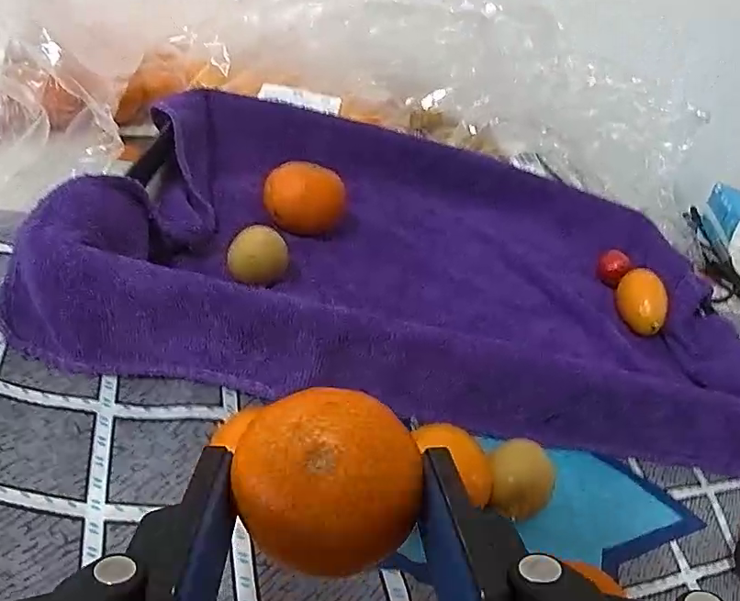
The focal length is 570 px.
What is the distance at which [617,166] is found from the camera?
463 mm

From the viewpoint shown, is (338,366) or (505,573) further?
(338,366)

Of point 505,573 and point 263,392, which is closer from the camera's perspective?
point 505,573

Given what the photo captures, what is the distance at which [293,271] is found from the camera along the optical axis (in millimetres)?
250

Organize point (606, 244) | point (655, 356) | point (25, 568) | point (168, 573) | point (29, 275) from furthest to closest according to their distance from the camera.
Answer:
point (606, 244), point (655, 356), point (29, 275), point (25, 568), point (168, 573)

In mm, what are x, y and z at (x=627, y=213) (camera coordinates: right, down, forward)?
(188, -64, 378)

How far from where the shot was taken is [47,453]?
0.14 metres

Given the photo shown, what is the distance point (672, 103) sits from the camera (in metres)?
0.42

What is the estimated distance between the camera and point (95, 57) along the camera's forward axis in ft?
0.96

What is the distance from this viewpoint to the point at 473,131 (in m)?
0.40

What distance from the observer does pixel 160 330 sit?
0.17 metres

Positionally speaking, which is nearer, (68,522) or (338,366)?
(68,522)

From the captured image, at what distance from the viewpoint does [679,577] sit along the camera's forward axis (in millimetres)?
176

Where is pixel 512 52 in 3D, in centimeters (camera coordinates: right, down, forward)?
(12.3, -20.8, 43.3)

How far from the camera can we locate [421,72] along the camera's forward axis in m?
0.42

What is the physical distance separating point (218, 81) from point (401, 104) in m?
0.14

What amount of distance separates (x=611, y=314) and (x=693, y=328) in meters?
0.05

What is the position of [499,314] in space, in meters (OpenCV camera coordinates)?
(0.064, 0.007, 0.273)

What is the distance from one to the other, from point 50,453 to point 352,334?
0.337 feet

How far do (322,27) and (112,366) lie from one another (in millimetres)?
316

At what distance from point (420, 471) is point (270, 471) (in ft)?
0.10

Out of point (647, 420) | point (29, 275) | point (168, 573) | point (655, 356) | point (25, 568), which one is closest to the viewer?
point (168, 573)

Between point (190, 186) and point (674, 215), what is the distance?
17.31 inches
